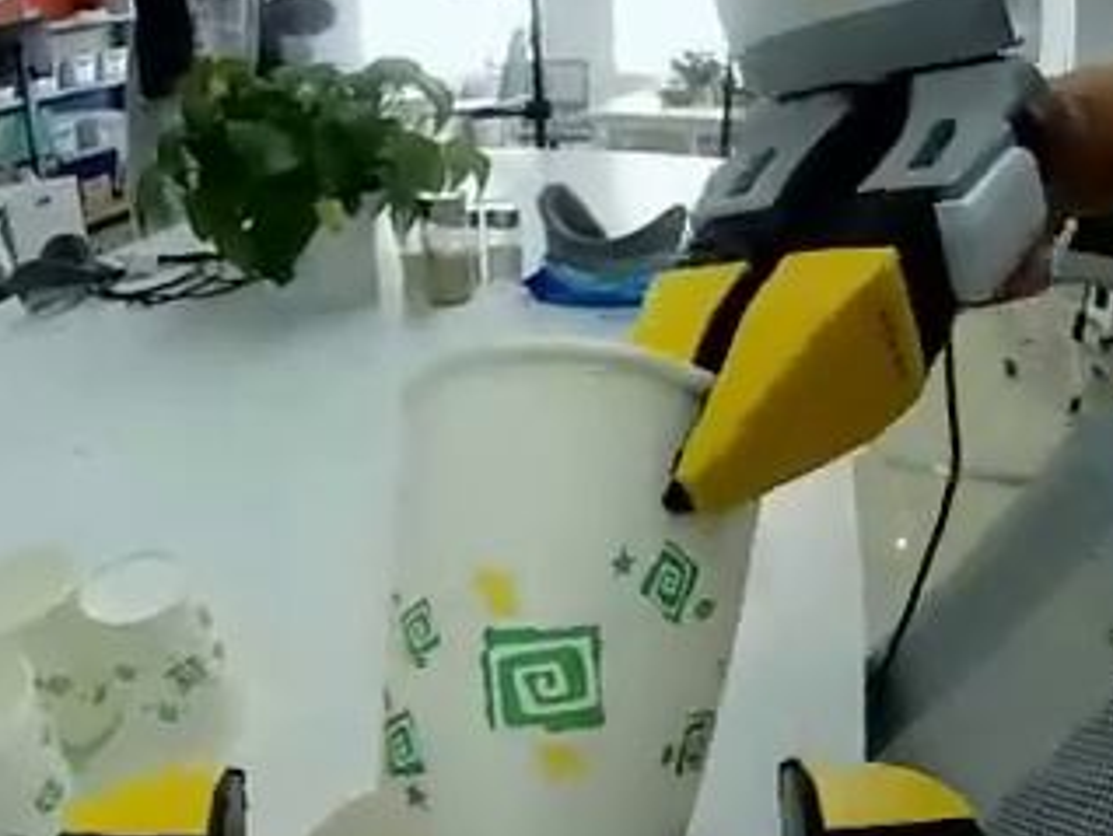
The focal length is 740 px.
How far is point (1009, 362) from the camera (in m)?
2.503
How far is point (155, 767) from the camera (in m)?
0.292
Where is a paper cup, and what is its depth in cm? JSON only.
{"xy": [568, 610], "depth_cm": 9.8}
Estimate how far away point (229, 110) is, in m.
0.676
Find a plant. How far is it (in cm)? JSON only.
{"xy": [278, 155], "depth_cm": 67.2}
